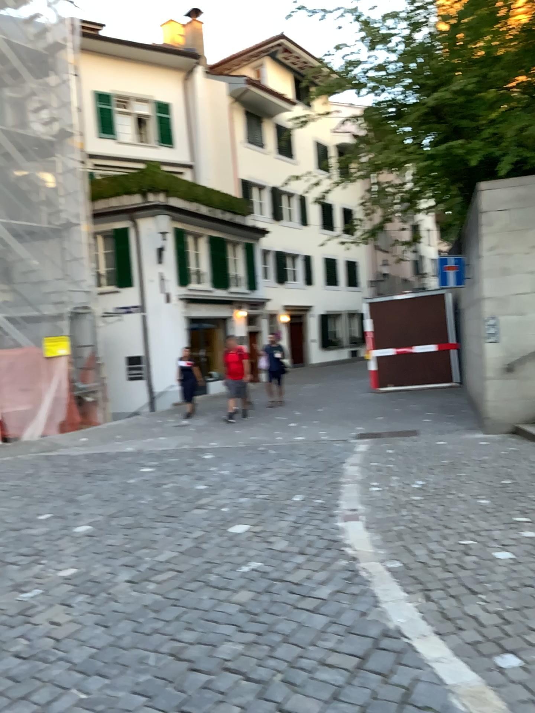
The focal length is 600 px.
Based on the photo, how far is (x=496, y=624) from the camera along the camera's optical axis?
9.28 feet

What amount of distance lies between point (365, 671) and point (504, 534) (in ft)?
6.13

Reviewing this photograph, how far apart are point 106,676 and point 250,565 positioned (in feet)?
4.53

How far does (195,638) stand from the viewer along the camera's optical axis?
2928 mm

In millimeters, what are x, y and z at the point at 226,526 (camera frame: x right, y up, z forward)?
(-323, -1415, 4738)

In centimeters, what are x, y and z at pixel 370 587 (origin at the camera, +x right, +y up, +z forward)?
(60, -137, 340)

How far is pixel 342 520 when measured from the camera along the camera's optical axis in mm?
4684

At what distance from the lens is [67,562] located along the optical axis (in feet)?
13.5

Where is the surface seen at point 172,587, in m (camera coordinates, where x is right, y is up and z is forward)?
(-0.56, -1.43, 3.57)

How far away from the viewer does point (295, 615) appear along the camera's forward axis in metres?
3.11

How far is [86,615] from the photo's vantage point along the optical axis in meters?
3.25

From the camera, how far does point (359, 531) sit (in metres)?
4.39

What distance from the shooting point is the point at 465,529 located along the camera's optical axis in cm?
419

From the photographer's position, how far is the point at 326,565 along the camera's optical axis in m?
3.80
